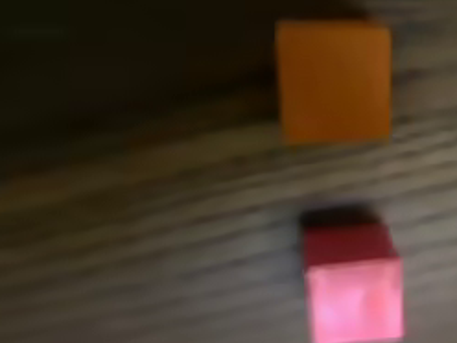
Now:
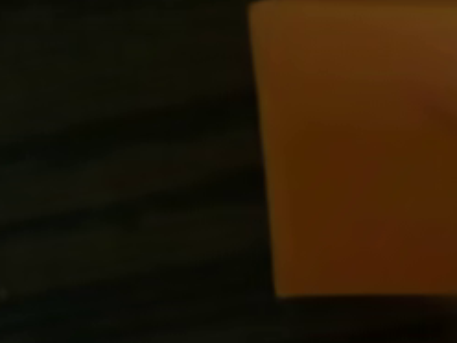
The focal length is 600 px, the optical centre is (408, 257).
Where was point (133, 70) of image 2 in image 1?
[197, 64]
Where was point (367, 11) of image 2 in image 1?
[313, 35]
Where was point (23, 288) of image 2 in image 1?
[131, 180]
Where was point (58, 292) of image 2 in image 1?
[150, 182]
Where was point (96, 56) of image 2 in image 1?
[179, 57]
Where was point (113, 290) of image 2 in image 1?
[179, 179]
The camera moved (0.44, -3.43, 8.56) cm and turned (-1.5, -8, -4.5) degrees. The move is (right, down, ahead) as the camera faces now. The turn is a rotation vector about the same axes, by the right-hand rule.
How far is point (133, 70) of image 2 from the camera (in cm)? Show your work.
In image 1: (197, 64)
Lens distortion: small
With the camera's turn undone = (197, 64) rotated by (1.5, 8, 4.5) degrees = (301, 42)
Shift in x = 301 - 133 = 168 px
Pixels from centre = 301 - 408 = -107 px
Depth = (focal length · move right - pixels from centre · move ahead) / shift = (600 · 0.44 - (-107) · 8.56) / 168 = (264 - (-915.92)) / 168 = 1179.92 / 168 = 7.0 cm
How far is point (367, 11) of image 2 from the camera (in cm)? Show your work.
In image 1: (313, 35)
Lens distortion: small
With the camera's turn undone = (313, 35) rotated by (1.5, 8, 4.5) degrees = (415, 16)
Shift in x = 415 - 367 = 48 px
Pixels from centre = 415 - 408 = 7 px
Depth = (focal length · move right - pixels from centre · move ahead) / shift = (600 · 0.44 - 7 · 8.56) / 48 = (264 - 59.92) / 48 = 204.08 / 48 = 4.3 cm
